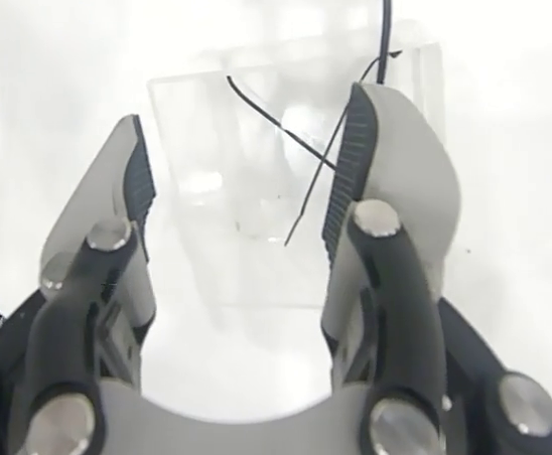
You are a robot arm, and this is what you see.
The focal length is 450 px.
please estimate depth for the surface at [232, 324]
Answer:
approximately 9.7in
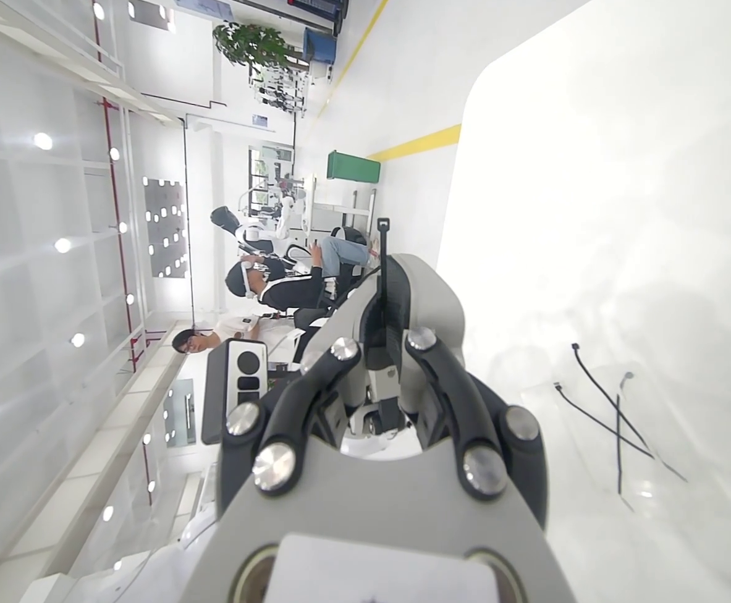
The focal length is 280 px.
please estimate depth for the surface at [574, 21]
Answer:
approximately 9.2in
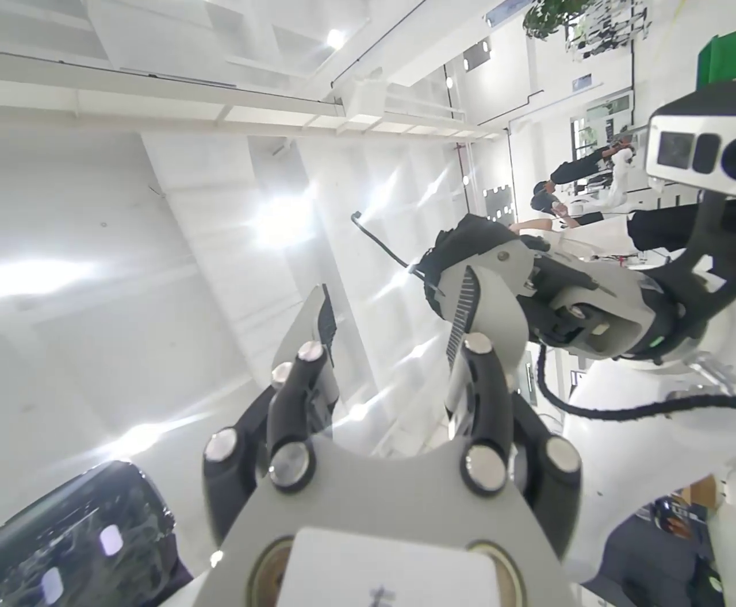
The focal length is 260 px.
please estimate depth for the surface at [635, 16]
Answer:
approximately 158.4in
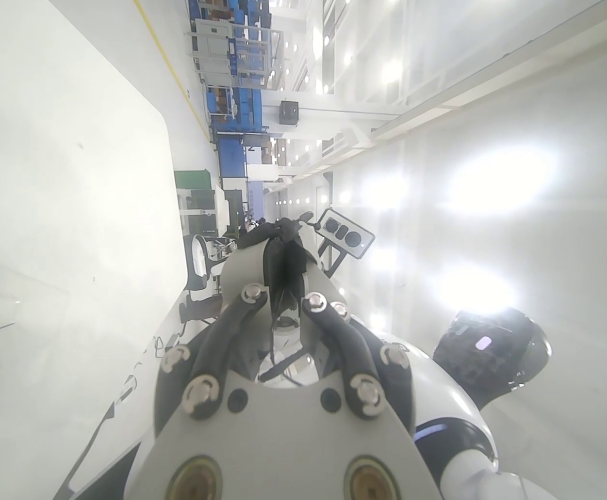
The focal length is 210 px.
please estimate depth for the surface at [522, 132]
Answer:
approximately 131.7in
